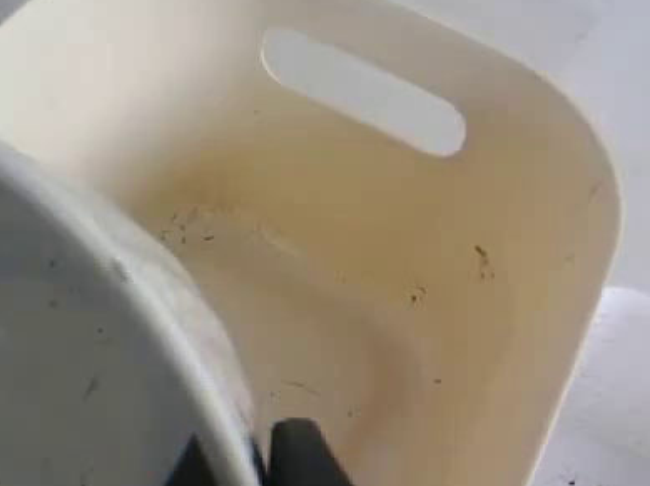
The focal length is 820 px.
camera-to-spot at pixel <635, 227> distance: 33.9 cm
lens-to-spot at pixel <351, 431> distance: 32.3 cm
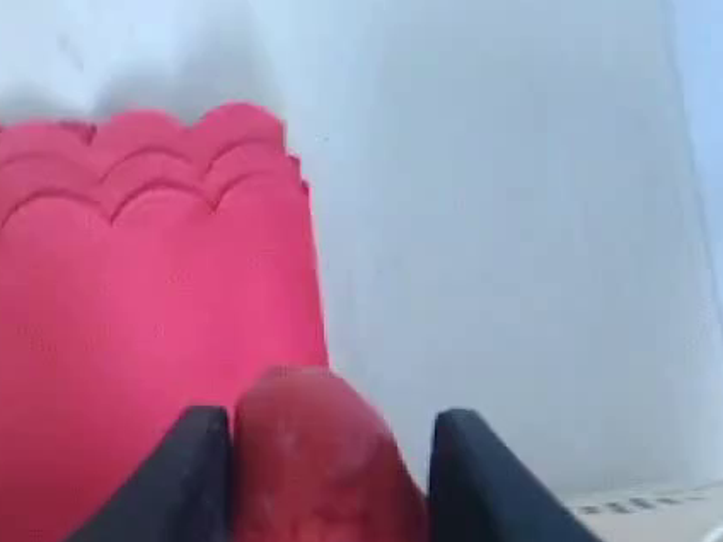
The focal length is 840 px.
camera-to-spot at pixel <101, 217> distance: 28.3 cm
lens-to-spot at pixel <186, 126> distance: 31.1 cm
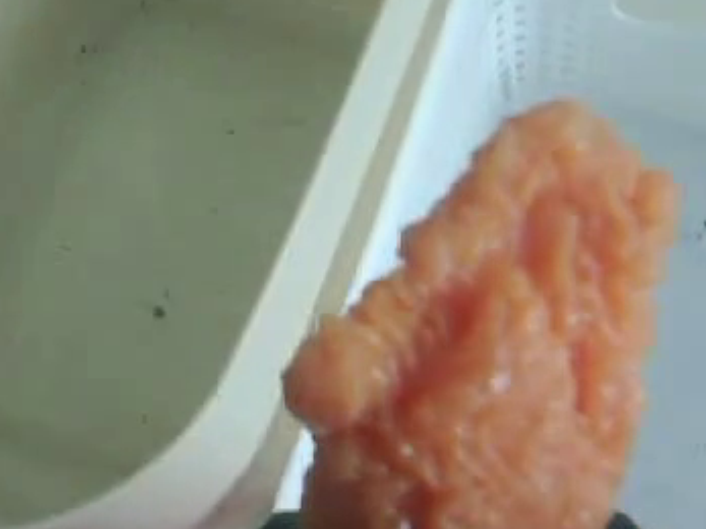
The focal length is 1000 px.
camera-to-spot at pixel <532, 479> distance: 9.4 cm
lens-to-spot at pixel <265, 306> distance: 23.4 cm
